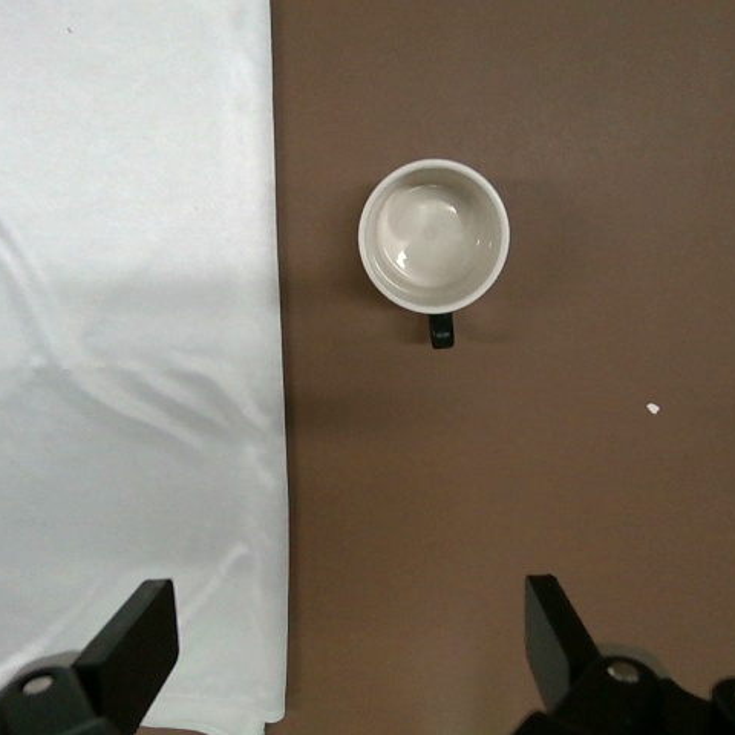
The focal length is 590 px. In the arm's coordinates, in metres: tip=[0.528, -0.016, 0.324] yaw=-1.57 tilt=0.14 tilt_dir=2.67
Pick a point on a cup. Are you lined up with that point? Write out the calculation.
Cup: at (434, 236)
Where the gripper would land: (399, 347)
Offset right in the picture ≈ 0.027 m
Offset up in the picture ≈ 0.087 m
Picture right, in the arm's axes = (cos(yaw), sin(yaw)) = (cos(-1.57), sin(-1.57)) = (0.001, -1.000)
Picture up, in the arm's axes = (-sin(yaw), cos(yaw)) = (1.000, 0.001)
Move = offset right × picture right + offset up × picture up = 0.027 × (0.001, -1.000) + 0.087 × (1.000, 0.001) = (0.087, -0.027) m
Goal = tip + move = (0.528, -0.016) + (0.087, -0.027) = (0.615, -0.043) m
Distance to move = √(0.087² + (-0.027)²) = 0.091 m
Lined up (within 0.02 m)? 0.091 ≥ 0.02, so no
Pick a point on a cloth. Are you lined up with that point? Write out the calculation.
Cloth: at (92, 429)
Where the gripper would land: (399, 347)
Offset right in the picture ≈ -0.264 m
Offset up in the picture ≈ -0.073 m
Picture right, in the arm's axes = (cos(yaw), sin(yaw)) = (cos(-1.57), sin(-1.57)) = (0.001, -1.000)
Picture up, in the arm's axes = (-sin(yaw), cos(yaw)) = (1.000, 0.001)
Move = offset right × picture right + offset up × picture up = -0.264 × (0.001, -1.000) + (-0.073) × (1.000, 0.001) = (-0.073, 0.264) m
Goal = tip + move = (0.528, -0.016) + (-0.073, 0.264) = (0.455, 0.248) m
Distance to move = √((-0.073)² + 0.264²) = 0.274 m
Lined up (within 0.02 m)? 0.274 ≥ 0.02, so no
